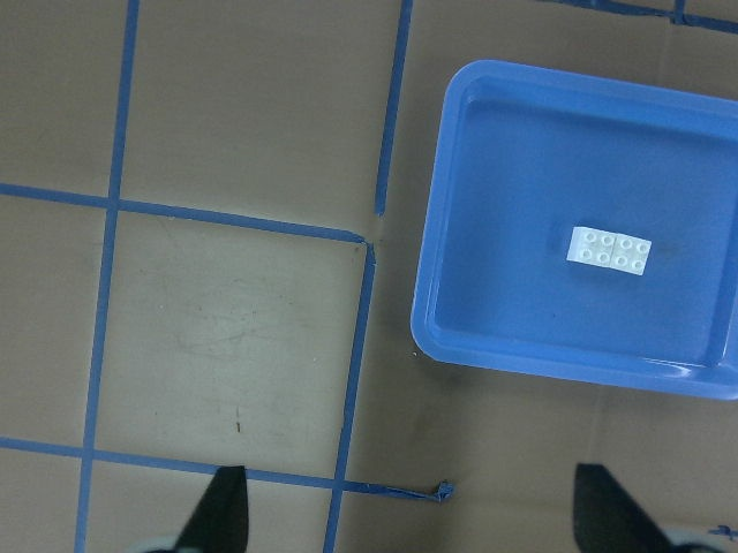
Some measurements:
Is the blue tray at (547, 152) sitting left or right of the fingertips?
Right!

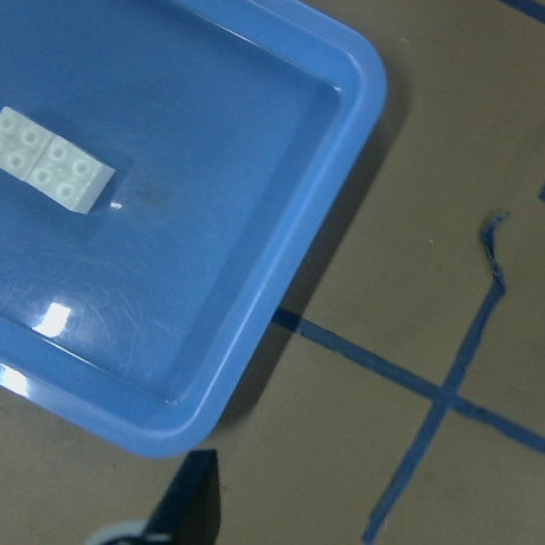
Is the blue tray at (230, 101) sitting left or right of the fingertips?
Left!

